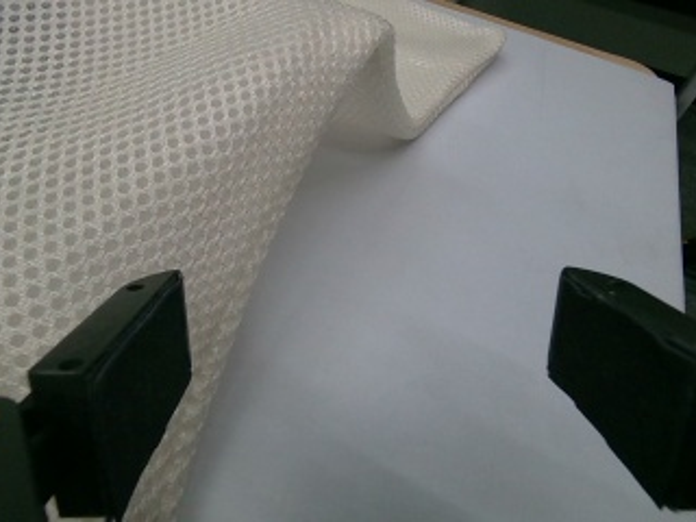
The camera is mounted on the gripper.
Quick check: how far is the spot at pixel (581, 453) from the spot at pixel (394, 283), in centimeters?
8
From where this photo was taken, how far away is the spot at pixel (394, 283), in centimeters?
18
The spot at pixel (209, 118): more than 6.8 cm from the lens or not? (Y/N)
Y.
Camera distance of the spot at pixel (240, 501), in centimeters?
12
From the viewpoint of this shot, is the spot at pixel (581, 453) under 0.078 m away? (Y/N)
N.
